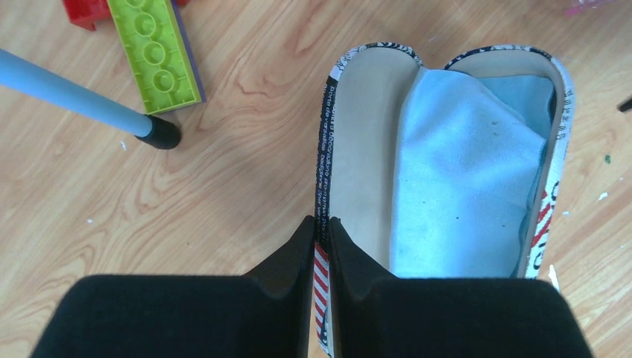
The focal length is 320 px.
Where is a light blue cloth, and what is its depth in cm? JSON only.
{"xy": [470, 145], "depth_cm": 13.9}
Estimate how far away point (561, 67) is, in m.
0.111
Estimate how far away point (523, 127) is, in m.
0.121
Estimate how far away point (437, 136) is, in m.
0.146
